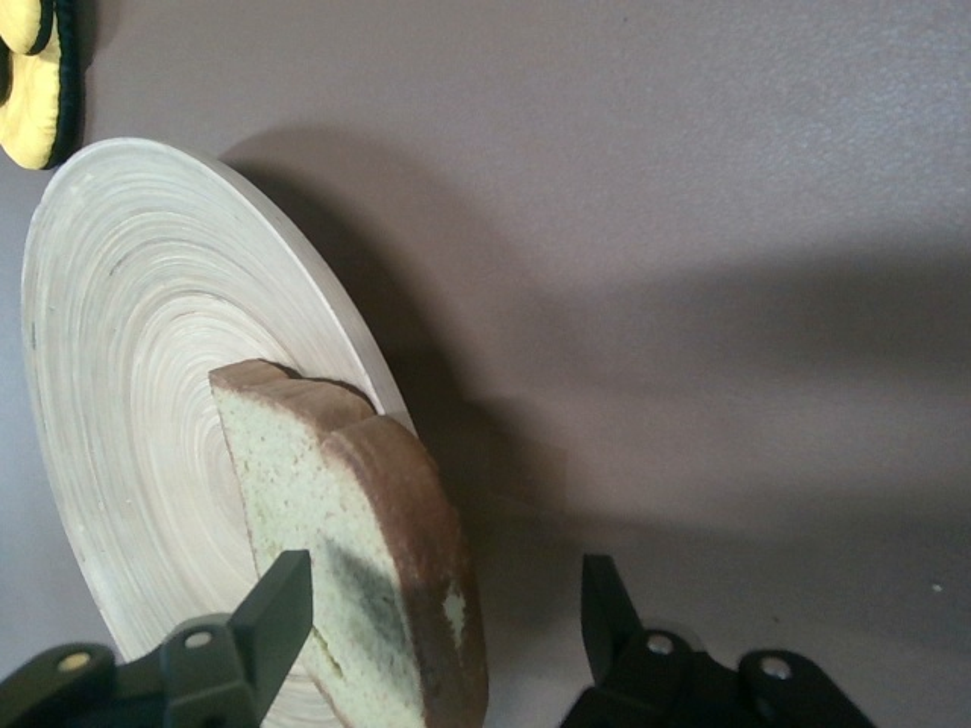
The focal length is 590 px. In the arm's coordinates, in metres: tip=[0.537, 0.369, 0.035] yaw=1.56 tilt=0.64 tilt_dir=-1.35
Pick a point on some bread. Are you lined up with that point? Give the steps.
Bread: at (339, 484)
Going straight down, the gripper lands at: (450, 580)
Offset right in the image: about -0.015 m
Offset up in the image: about 0.035 m
Image right, in the arm's axes = (cos(yaw), sin(yaw)) = (cos(1.56), sin(1.56)) = (0.011, 1.000)
Image up, in the arm's axes = (-sin(yaw), cos(yaw)) = (-1.000, 0.011)
Move = offset right * image right + offset up * image up = -0.015 * (0.011, 1.000) + 0.035 * (-1.000, 0.011) = (-0.035, -0.015) m
Goal = tip + move = (0.537, 0.369) + (-0.035, -0.015) = (0.502, 0.354) m
Distance to move = sqrt((-0.035)^2 + (-0.015)^2) = 0.038 m
Lined up (within 0.02 m)? 0.038 >= 0.02, so no
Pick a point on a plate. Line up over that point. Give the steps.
Plate: at (167, 273)
Going straight down, the gripper lands at: (450, 580)
Offset right in the image: about -0.165 m
Offset up in the image: about 0.076 m
Image right, in the arm's axes = (cos(yaw), sin(yaw)) = (cos(1.56), sin(1.56)) = (0.011, 1.000)
Image up, in the arm's axes = (-sin(yaw), cos(yaw)) = (-1.000, 0.011)
Move = offset right * image right + offset up * image up = -0.165 * (0.011, 1.000) + 0.076 * (-1.000, 0.011) = (-0.078, -0.164) m
Goal = tip + move = (0.537, 0.369) + (-0.078, -0.164) = (0.459, 0.205) m
Distance to move = sqrt((-0.078)^2 + (-0.164)^2) = 0.182 m
Lined up already (within 0.02 m)? 0.182 >= 0.02, so no
